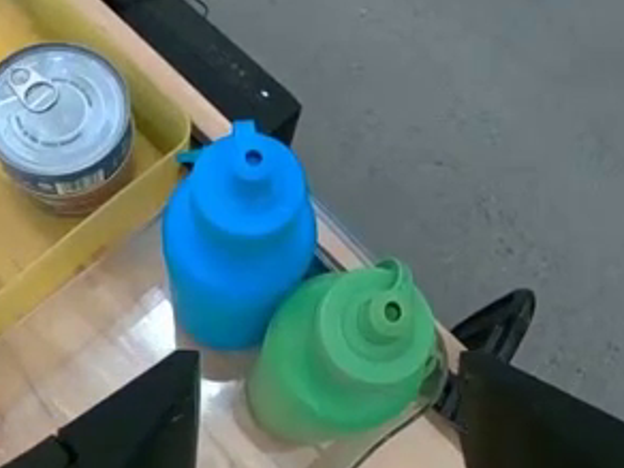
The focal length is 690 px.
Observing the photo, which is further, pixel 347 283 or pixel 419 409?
pixel 419 409

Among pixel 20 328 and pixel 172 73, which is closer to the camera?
pixel 20 328

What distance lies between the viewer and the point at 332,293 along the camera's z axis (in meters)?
0.27

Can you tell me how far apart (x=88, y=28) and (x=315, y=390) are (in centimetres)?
28.8

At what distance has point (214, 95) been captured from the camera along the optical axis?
2.919ft

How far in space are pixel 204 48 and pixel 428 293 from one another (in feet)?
2.32

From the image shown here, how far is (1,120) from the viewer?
39.0cm

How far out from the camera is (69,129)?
39.5 centimetres

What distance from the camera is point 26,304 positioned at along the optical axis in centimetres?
41.1

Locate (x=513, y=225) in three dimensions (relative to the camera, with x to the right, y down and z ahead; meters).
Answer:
(0.413, -0.016, 1.468)

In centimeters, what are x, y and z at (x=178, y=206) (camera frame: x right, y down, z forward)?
(-6.2, -1.3, 32.0)

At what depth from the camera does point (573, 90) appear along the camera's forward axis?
1.61m

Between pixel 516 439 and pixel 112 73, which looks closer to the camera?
pixel 516 439

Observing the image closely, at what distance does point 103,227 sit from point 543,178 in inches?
50.03

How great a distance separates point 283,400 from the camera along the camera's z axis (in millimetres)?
328

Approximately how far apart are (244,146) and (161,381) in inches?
7.22

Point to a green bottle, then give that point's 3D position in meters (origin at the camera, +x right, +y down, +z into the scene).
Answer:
(338, 360), at (0.010, 0.048, 0.266)

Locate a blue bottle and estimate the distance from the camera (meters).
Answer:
[238, 255], 0.300 meters

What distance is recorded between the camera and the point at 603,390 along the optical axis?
54.27 inches
